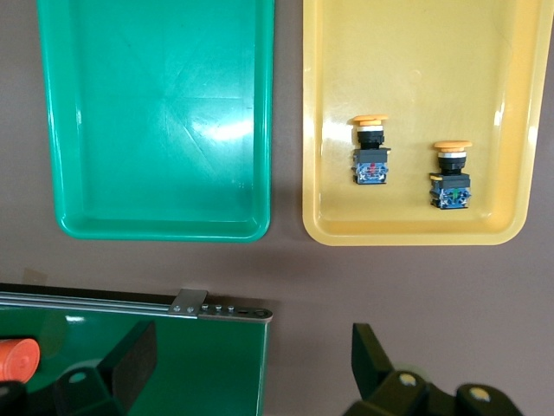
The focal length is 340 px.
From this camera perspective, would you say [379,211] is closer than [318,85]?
No

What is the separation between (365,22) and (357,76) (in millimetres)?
60

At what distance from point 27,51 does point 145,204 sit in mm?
219

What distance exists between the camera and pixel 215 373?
0.38 meters

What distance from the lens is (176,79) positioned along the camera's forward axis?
389mm

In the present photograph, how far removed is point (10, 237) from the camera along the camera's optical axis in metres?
0.42

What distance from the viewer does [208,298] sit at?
1.419ft

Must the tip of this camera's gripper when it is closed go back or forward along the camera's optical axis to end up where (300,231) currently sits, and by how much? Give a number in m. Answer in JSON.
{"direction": "forward", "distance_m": 0.255}

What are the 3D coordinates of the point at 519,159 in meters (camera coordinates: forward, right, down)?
(0.386, 0.280, -0.057)

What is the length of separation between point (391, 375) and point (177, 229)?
338 millimetres

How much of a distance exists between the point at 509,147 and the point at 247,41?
332 millimetres

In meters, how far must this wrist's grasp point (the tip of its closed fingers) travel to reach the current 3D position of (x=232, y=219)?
0.26

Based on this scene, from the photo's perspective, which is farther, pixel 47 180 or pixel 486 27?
pixel 47 180

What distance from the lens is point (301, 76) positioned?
0.39 m

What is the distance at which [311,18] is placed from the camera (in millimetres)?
358

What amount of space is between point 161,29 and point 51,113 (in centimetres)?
15.6

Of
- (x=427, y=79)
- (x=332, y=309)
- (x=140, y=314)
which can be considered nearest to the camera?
(x=140, y=314)

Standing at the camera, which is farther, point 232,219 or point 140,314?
point 232,219

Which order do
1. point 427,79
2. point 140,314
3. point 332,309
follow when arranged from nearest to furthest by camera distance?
point 140,314 → point 427,79 → point 332,309

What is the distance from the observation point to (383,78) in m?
0.39

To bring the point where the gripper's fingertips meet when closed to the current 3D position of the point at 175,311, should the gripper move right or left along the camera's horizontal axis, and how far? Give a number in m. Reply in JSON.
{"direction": "left", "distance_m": 0.104}

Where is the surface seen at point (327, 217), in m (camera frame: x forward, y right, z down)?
(0.417, 0.060, 0.010)

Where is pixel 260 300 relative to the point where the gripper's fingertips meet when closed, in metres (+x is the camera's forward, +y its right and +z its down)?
(0.270, -0.014, 0.058)

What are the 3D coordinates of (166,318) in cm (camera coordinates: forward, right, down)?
(36.4, -12.3, 11.9)

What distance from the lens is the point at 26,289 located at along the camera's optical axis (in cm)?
43.0

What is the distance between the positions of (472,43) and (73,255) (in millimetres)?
546

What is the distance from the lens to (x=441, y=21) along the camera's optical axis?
37.8 cm
